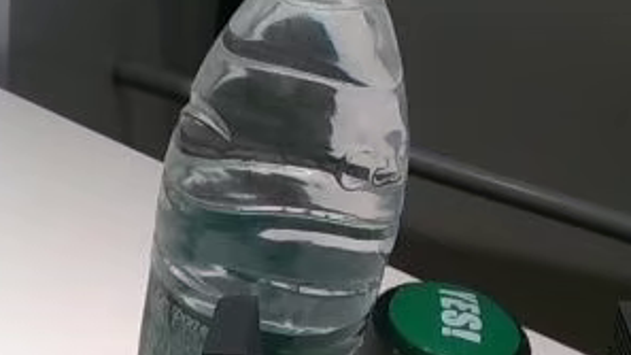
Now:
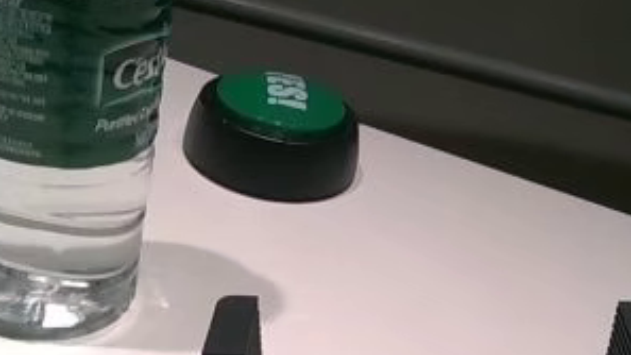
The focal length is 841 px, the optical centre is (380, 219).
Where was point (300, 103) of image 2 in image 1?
[474, 334]
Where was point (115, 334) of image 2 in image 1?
out of view
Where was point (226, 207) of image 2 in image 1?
out of view
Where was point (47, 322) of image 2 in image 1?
out of view
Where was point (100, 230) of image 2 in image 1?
out of view
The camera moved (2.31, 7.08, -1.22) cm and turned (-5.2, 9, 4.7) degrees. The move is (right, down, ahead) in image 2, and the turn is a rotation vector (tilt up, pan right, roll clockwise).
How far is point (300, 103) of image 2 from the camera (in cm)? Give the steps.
Match in image 1: (474, 334)
Lens distortion: small
With the camera's turn undone = (474, 334) rotated by (5.2, -9, -4.7) degrees = (347, 254)
Shift in y = 254 − 103 = 151 px
Pixels from centre = 254 − 219 = 35 px
Depth = (focal length × move down − pixels from centre × move ahead) ÷ shift = (841 × 7.08 − 35 × (-1.22)) ÷ 151 = (5954.28 − (-42.7)) ÷ 151 = 5996.98 ÷ 151 = 39.7 cm
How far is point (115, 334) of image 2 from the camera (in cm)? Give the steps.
Match in image 1: out of view, so can't triangulate
Estimated depth ≈ 29.0 cm
